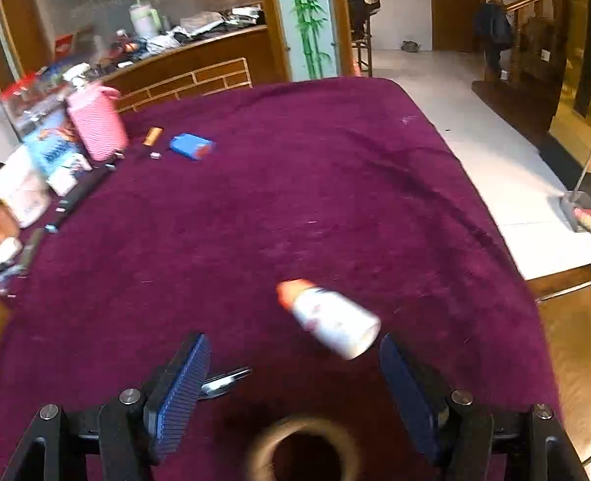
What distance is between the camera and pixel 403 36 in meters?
3.433

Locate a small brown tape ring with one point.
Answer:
[301,465]

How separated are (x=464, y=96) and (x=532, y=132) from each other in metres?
0.855

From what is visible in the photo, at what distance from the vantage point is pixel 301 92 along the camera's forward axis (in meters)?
0.510

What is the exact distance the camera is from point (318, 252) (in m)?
0.246

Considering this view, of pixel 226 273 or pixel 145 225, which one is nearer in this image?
pixel 226 273

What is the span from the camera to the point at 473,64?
310.3cm

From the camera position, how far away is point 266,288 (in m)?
0.228

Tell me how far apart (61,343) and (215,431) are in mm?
184

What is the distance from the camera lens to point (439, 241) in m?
0.230

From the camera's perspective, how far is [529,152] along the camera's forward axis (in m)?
1.620

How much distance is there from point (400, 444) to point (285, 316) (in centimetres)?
11.7

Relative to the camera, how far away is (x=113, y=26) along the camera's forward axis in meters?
0.956

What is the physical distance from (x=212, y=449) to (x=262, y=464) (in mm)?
43

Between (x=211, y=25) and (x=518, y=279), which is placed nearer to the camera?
(x=518, y=279)

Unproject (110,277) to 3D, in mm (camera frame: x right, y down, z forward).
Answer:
(-186, 35, 262)

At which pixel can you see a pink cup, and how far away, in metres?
(98, 126), 0.416 metres

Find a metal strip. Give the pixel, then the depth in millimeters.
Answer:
[225,379], 180 millimeters

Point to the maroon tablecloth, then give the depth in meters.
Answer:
(274, 192), 0.311 meters

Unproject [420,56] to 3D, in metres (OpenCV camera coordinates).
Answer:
(1.722, -2.557, 3.355)

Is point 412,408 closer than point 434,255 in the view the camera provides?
Yes

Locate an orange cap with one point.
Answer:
(294, 292)
